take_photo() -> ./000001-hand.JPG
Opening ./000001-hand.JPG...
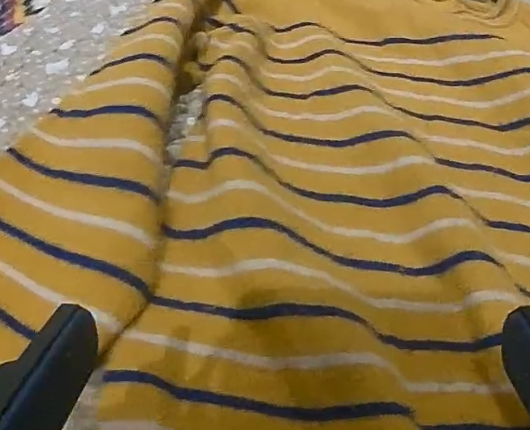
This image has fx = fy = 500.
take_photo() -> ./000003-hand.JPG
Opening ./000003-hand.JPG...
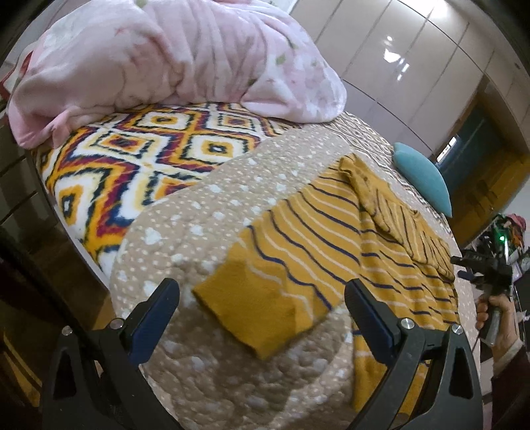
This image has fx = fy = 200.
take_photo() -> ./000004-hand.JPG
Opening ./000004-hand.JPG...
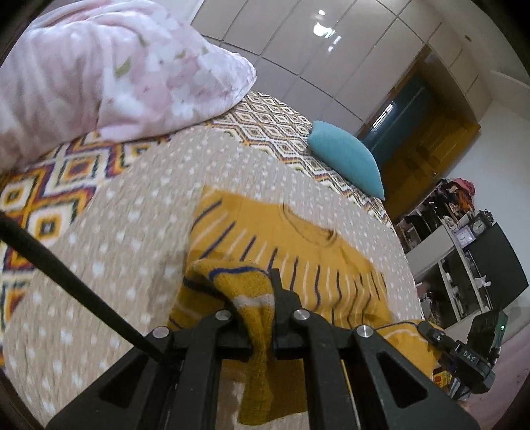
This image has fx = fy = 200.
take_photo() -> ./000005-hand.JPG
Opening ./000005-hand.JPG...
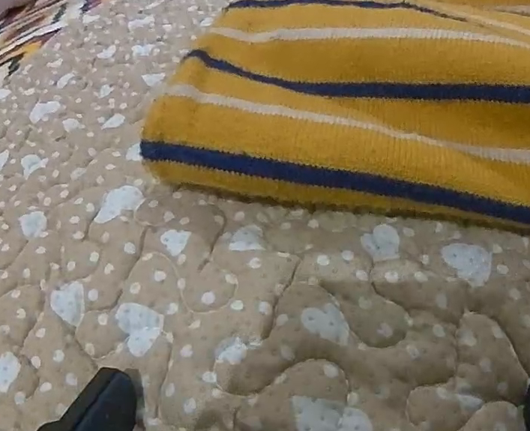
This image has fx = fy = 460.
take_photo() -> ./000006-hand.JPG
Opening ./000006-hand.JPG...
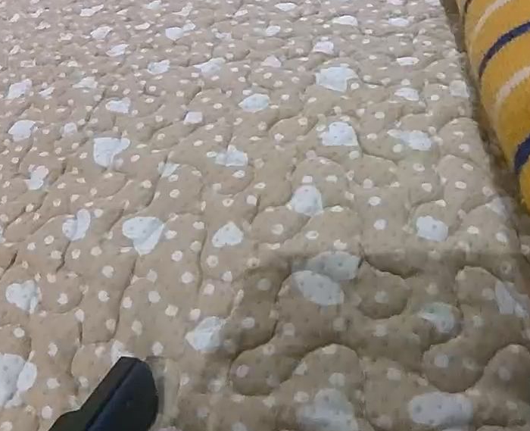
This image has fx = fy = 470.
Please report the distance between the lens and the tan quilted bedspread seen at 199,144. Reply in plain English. Around 16.5 cm.
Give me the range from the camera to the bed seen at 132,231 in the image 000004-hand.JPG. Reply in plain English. Approximately 22.9 cm.
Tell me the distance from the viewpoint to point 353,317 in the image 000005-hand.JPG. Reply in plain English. It's 11.1 cm away.
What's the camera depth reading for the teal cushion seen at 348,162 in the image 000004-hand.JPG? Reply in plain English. Close to 73.8 cm.
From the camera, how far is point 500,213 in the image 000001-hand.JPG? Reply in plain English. Point 500,213 in the image 000001-hand.JPG sits about 24.1 cm away.
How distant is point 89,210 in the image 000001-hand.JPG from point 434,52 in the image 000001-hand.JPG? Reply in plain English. Straight line: 25.9 cm.
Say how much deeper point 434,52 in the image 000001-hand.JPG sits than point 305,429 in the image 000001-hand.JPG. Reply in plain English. Estimated 16.5 cm.
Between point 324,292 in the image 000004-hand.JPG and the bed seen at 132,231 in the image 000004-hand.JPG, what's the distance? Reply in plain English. Approximately 29.2 cm.
